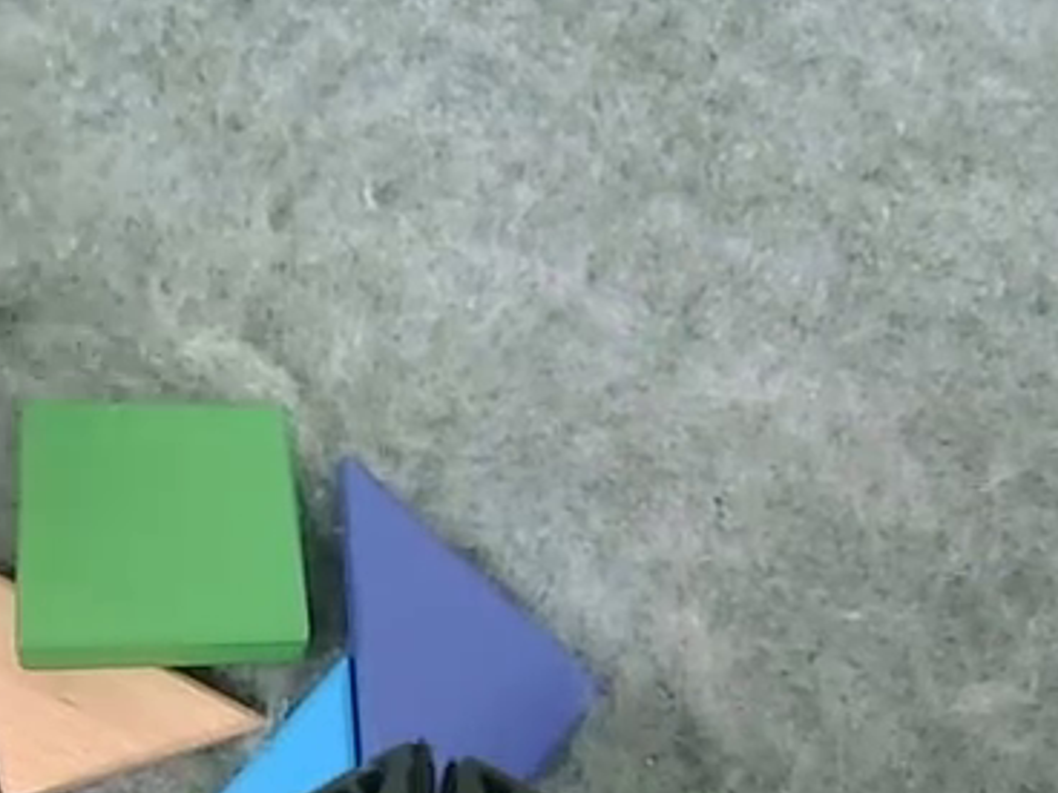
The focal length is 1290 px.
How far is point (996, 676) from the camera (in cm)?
19.5
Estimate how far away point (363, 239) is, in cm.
19.5
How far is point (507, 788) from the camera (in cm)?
12.9
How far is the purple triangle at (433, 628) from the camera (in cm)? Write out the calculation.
Physical size ~ 2.5 cm
Opposite edges: (357, 714), (481, 575)
Size in pixels = sqrt((481 - 357)**2 + (714 - 575)**2) = 186 px
Depth = focal length * physical size / size in pixels = 1290 * 2.5 / 186 = 17.3 cm
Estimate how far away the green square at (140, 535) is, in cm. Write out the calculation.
Physical size ~ 3.5 cm
Opposite edges: (18, 535), (300, 535)
Size in pixels = 300 - 18 = 282 px
Depth = focal length * physical size / size in pixels = 1290 * 3.5 / 282 = 16.0 cm
